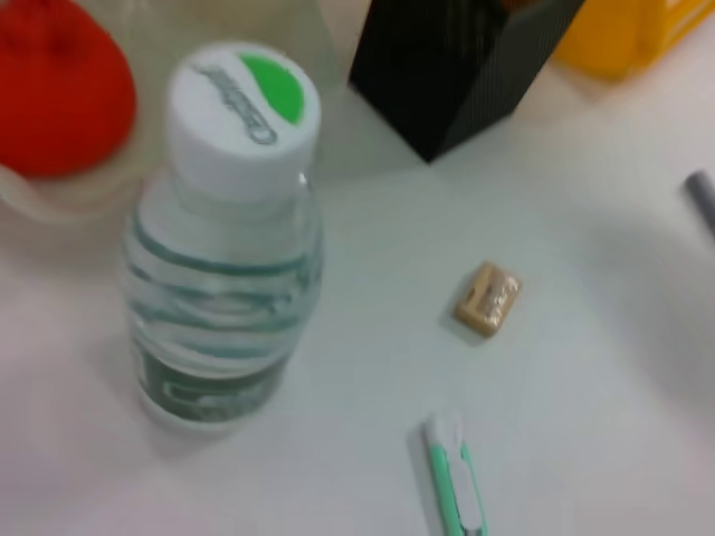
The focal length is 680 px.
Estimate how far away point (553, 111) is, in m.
0.412
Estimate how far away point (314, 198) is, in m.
0.345
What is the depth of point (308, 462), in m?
0.283
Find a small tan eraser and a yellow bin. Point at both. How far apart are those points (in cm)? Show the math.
Small tan eraser: pixel (483, 309), depth ≈ 32.4 cm
Yellow bin: pixel (615, 38), depth ≈ 39.3 cm
Offset across the image ≈ 17.6 cm
Depth offset = 39.3 − 32.4 = 6.9 cm
Total distance = √(offset across the image² + depth offset²) = √(17.6² + 6.9²) = 18.9 cm
